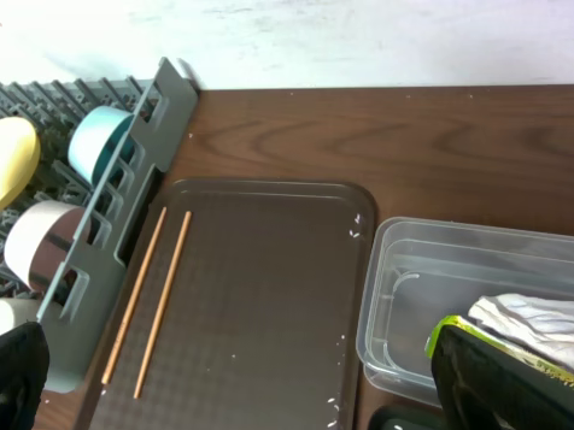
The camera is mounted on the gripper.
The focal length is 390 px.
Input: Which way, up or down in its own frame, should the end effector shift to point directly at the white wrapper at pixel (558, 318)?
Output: down
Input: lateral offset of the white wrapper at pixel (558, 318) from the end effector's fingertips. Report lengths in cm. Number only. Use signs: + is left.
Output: -27.6
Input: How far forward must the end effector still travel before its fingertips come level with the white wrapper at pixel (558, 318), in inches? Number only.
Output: 7.7
